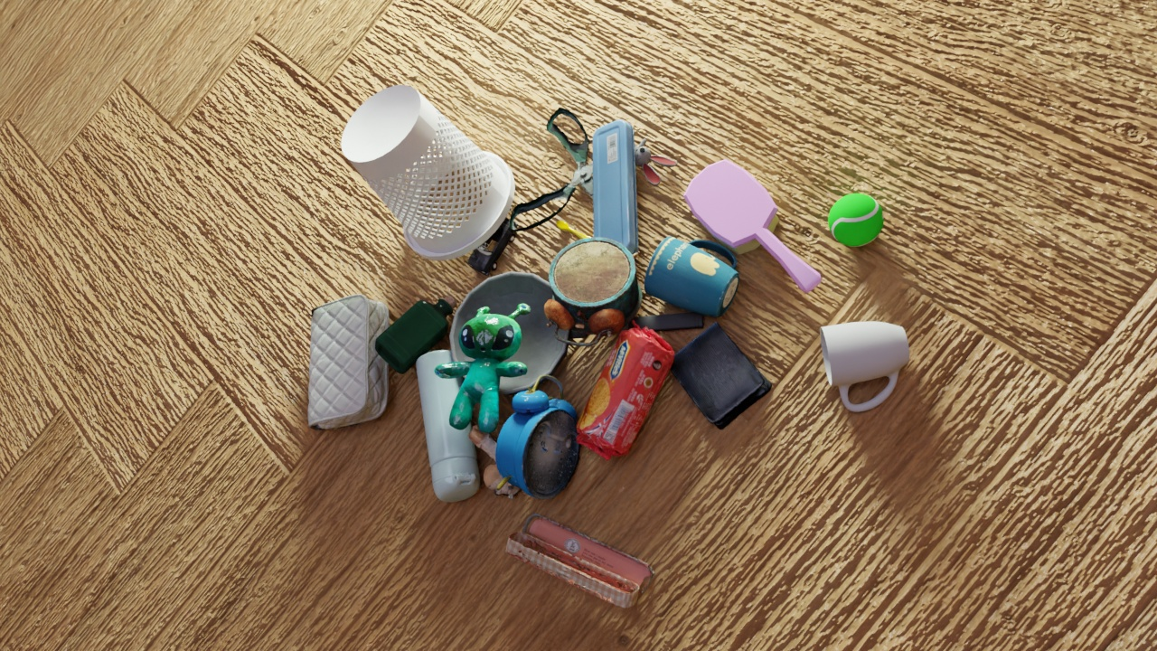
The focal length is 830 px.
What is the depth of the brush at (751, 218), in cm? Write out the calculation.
Edge pixels: (699, 172), (814, 288)
True size across the view ≈ 21.3 cm
Size in pixels = sqrt((814 - 699)^2 + (288 - 172)^2) = 163 px
Depth = focal length * true size / size in pixels = 830 * 21.3 / 163 = 108.5 cm
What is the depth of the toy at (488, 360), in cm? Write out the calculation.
Edge pixels: (524, 303), (455, 428)
True size across the view ≈ 19.2 cm
Size in pixels = sqrt((524 - 455)^2 + (428 - 303)^2) = 143 px
Depth = focal length * true size / size in pixels = 830 * 19.2 / 143 = 111.4 cm
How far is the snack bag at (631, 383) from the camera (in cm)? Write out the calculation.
Edge pixels: (655, 331), (595, 452)
True size across the view ≈ 17.3 cm
Size in pixels = sqrt((655 - 595)^2 + (452 - 331)^2) = 135 px
Depth = focal length * true size / size in pixels = 830 * 17.3 / 135 = 106.4 cm
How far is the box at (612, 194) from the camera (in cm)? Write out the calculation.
Edge pixels: (623, 119), (626, 248)
True size across the view ≈ 18.2 cm
Size in pixels = sqrt((626 - 623)^2 + (248 - 119)^2) = 129 px
Depth = focal length * true size / size in pixels = 830 * 18.2 / 129 = 117.1 cm
